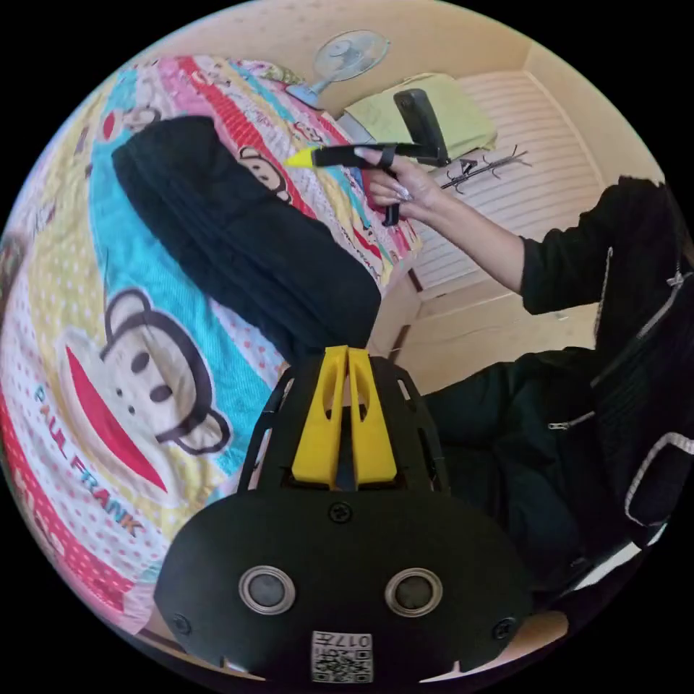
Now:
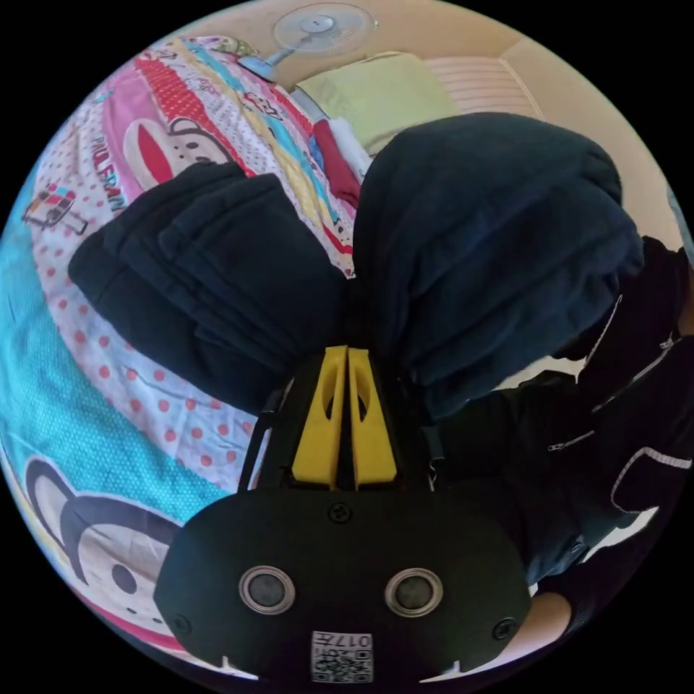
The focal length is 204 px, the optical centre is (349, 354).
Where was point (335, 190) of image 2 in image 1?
[372, 204]
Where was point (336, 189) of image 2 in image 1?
[373, 203]
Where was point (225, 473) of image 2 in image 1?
[242, 335]
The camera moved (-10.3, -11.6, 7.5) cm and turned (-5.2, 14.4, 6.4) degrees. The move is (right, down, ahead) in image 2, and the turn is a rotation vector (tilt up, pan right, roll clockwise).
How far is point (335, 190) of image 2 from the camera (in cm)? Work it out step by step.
Match in image 1: (372, 204)
Lens distortion: too large to triangulate
Depth by eye ≈ 56.8 cm
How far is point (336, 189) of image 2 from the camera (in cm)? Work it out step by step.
Match in image 1: (373, 203)
Lens distortion: too large to triangulate
Depth by eye ≈ 56.7 cm
